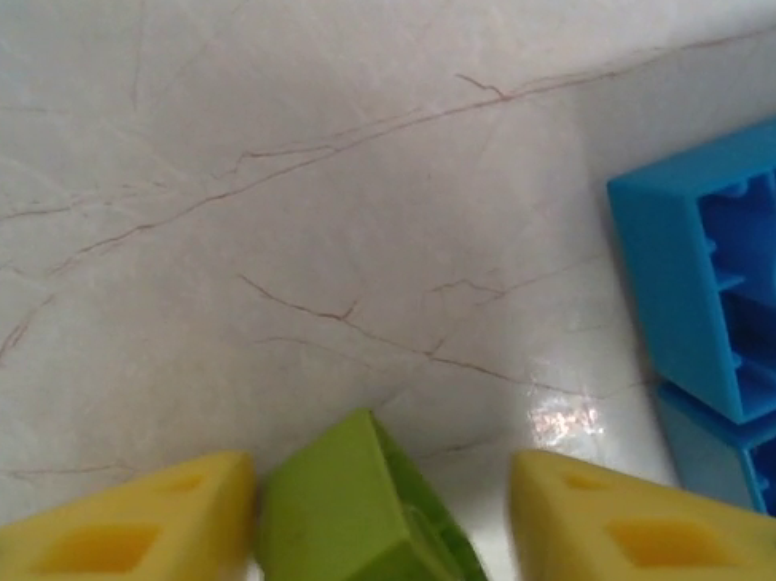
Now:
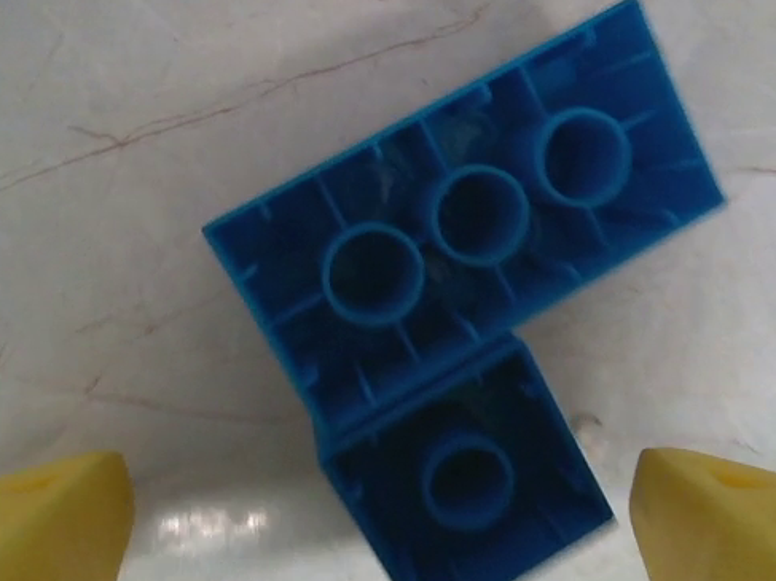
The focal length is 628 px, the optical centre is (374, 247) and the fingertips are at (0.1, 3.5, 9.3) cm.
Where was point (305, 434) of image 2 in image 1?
[636, 411]
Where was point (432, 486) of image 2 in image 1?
out of view
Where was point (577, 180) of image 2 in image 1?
out of view
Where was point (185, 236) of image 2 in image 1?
[550, 202]
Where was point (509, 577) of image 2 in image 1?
out of view
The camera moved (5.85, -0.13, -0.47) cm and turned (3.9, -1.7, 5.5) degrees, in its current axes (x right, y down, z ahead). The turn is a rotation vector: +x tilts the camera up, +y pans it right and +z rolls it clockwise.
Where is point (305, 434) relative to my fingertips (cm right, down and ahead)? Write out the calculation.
In image 1: (636, 411)
Lens distortion: small
Without the rotation = (636, 411) rotated by (-3.9, 1.7, -5.5) degrees = (681, 432)
Disparity in x = 681 − 305 = 376 px
Pixels from centre = 681 − 374 = 307 px
Depth = (focal length × move right − pixels from centre × move ahead) / disparity = (628 × 5.85 − 307 × (-0.47)) / 376 = (3673.8 − (-144.29)) / 376 = 3818.09 / 376 = 10.2 cm
Right of the camera = (x − centre x) × depth / focal length = (305 − 374) × 10.2 / 628 = -1.1 cm
Down from the camera = (y − centre y) × depth / focal length = (434 − 247) × 10.2 / 628 = 3.0 cm
From the fingertips = (right, down, depth) − fingertips = (-1.1, 3.0, 10.2) − (0.1, 3.5, 9.3) = (-1.2, -0.5, 0.9) cm
Between the fingers? maybe
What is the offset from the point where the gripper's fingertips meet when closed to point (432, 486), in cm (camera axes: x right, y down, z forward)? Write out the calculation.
In image 1: out of view, so can't triangulate
Estimated depth ≈ 8.8 cm
Right of the camera = (x − centre x) × depth / focal length = (432 − 374) × 8.8 / 628 = 0.8 cm
Down from the camera = (y − centre y) × depth / focal length = (486 − 247) × 8.8 / 628 = 3.3 cm
From the fingertips = (right, down, depth) − fingertips = (0.8, 3.3, 8.8) − (0.1, 3.5, 9.3) = (0.7, -0.2, -0.5) cm
Between the fingers? yes
